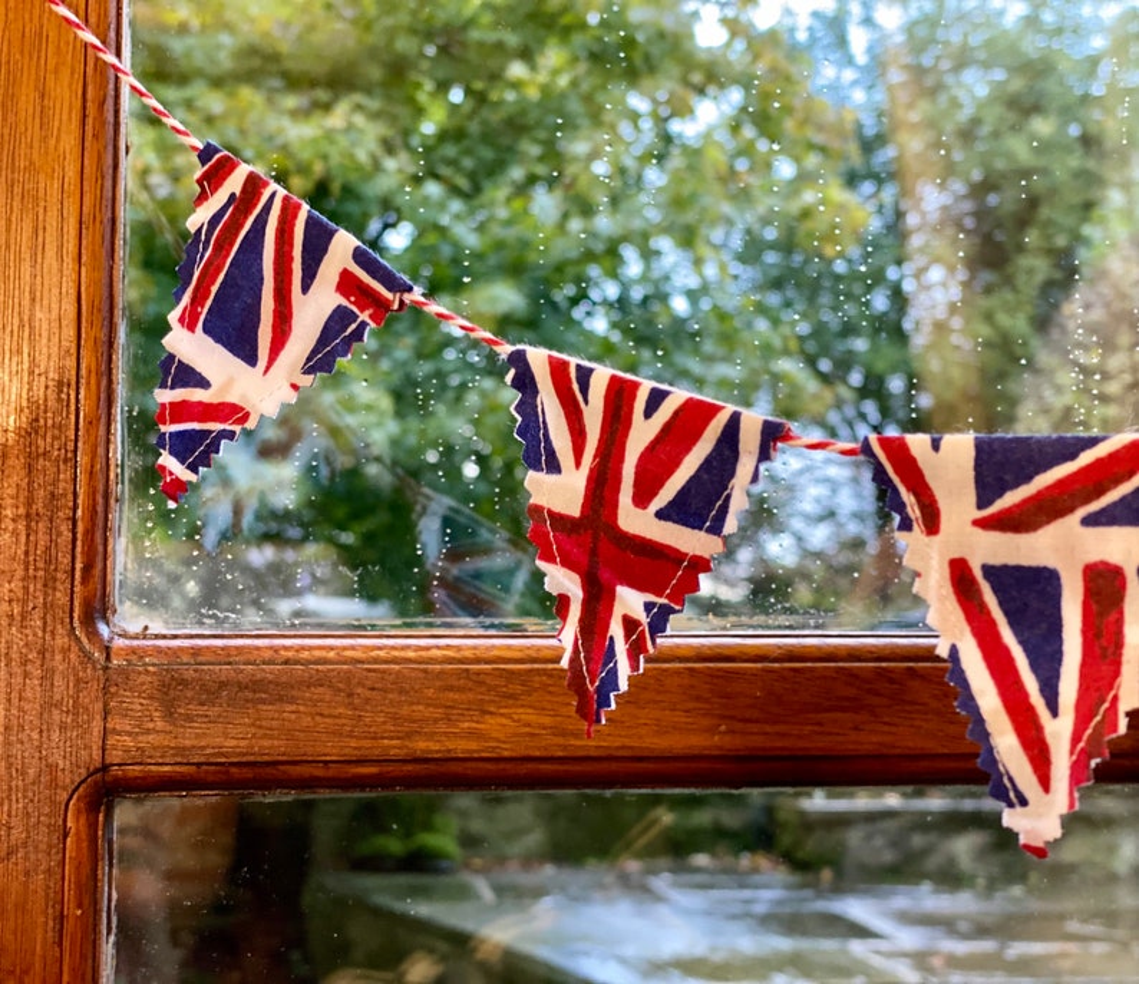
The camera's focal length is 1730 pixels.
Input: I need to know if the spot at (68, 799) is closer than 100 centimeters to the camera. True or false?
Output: true
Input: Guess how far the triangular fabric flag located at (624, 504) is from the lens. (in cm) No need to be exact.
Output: approximately 45 centimeters
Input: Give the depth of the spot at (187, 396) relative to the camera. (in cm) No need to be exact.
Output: approximately 47 centimeters
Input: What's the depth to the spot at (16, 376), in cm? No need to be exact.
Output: approximately 51 centimeters
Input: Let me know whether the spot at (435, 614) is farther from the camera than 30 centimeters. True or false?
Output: true
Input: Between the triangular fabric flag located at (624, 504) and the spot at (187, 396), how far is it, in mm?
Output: approximately 125 millimeters
